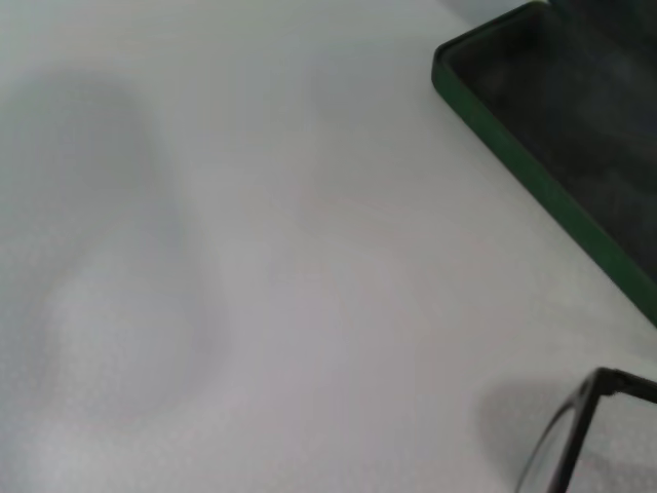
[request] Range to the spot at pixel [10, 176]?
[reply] Its depth is about 251 mm.
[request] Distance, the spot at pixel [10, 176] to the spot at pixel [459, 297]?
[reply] About 183 mm.
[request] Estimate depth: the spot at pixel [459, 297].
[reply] 226 mm or so.
